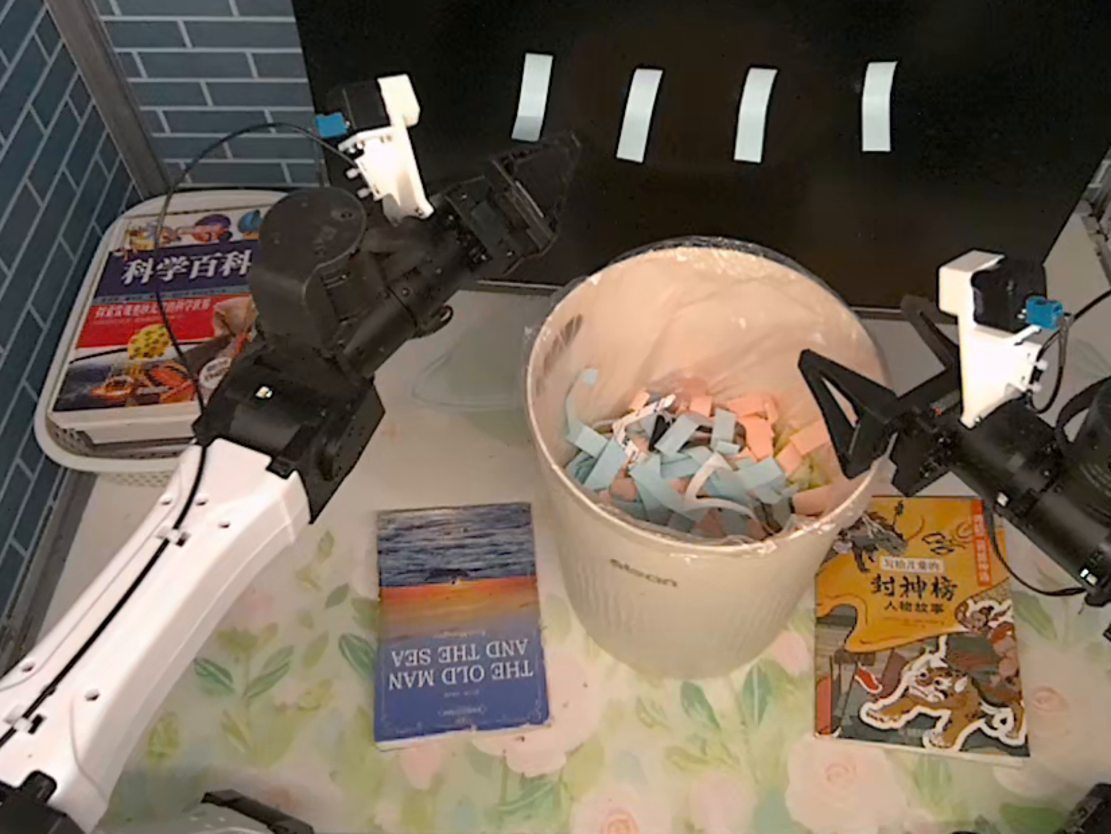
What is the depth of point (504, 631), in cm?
88.3
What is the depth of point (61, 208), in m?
1.048
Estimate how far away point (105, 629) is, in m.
0.445
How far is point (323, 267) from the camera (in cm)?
50.9
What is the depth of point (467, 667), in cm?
85.6
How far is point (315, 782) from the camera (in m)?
0.812
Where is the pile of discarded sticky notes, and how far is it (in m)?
(688, 461), 0.857 m
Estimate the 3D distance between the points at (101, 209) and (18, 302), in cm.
19.2
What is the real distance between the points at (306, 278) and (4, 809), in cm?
25.4
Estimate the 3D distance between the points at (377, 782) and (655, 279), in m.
0.470
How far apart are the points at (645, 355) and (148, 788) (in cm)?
53.9
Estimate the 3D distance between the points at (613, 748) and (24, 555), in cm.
60.5
